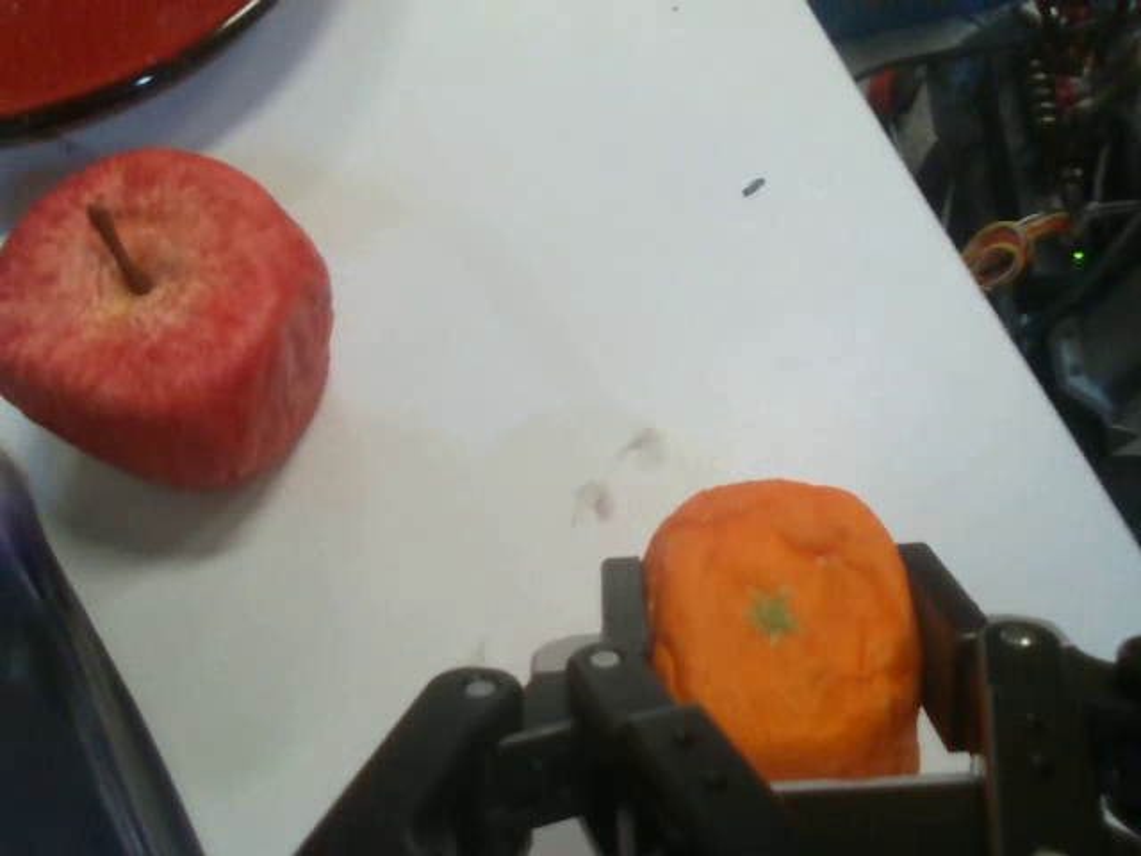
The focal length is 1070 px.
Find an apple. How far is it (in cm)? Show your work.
Location: (168, 302)
Edge pixels: (166, 150), (166, 484)
Size in pixels = 484 - 150 = 334 px
Physical size ≈ 7.4 cm
Depth = focal length × physical size / size in pixels = 1070 × 7.4 / 334 = 23.7 cm
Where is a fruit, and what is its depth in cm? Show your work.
Location: (778, 596)
Edge pixels: (655, 633), (915, 626)
Size in pixels = √((915 - 655)² + (633 - 626)²) = 260 px
Physical size ≈ 3.8 cm
Depth = focal length × physical size / size in pixels = 1070 × 3.8 / 260 = 15.6 cm
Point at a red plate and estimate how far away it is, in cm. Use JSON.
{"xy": [77, 57], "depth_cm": 30.9}
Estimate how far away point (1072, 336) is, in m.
0.584
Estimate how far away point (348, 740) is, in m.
0.253
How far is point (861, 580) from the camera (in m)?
0.163
